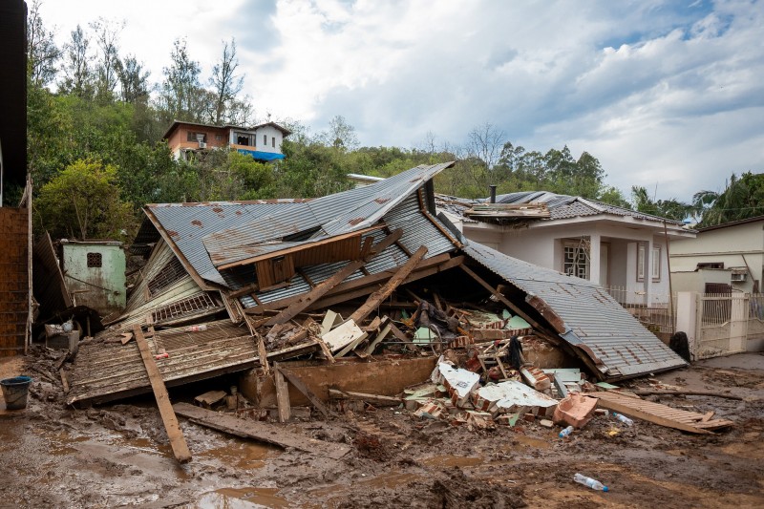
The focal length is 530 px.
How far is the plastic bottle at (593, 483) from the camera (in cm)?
553.1
